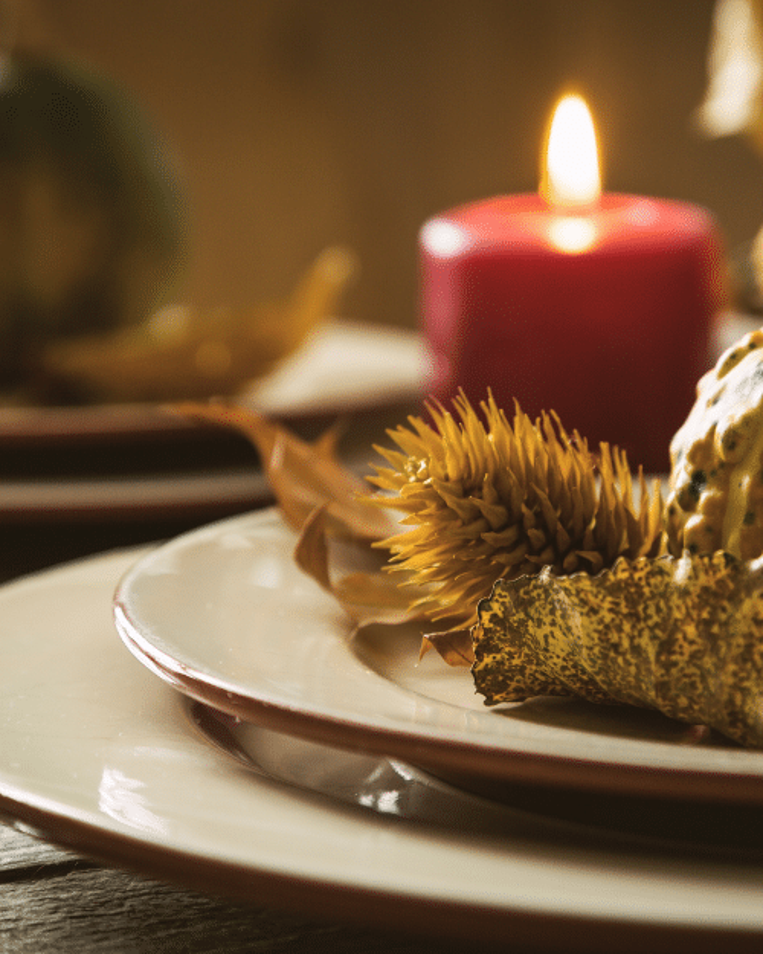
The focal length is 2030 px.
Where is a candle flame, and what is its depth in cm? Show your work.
Pixel: (571, 157)
Opposite edges: (571, 209), (573, 95)
Span in the image = sqrt((573 - 571)**2 + (209 - 95)**2) = 114 px
True span ~ 2.9 cm
Depth = focal length * true span / span in the image = 2030 * 2.9 / 114 = 51.6 cm
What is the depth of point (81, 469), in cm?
49.4
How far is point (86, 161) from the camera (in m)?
0.579
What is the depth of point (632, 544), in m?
0.346
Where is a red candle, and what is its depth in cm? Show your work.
Pixel: (576, 302)
Opposite edges: (423, 235), (707, 364)
Span in the image = sqrt((707 - 423)**2 + (364 - 235)**2) = 312 px
True span ~ 7.5 cm
Depth = focal length * true span / span in the image = 2030 * 7.5 / 312 = 48.8 cm
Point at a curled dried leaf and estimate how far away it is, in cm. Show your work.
Pixel: (301, 472)
Opposite edges: (188, 402), (386, 535)
Span in the image = sqrt((386 - 188)**2 + (535 - 402)**2) = 239 px
True span ~ 4.7 cm
Depth = focal length * true span / span in the image = 2030 * 4.7 / 239 = 39.9 cm
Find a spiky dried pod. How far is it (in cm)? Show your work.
Pixel: (507, 506)
Opposite edges: (376, 499), (659, 506)
Span in the image = sqrt((659 - 376)**2 + (506 - 499)**2) = 283 px
True span ~ 4.8 cm
Depth = focal length * true span / span in the image = 2030 * 4.8 / 283 = 34.4 cm
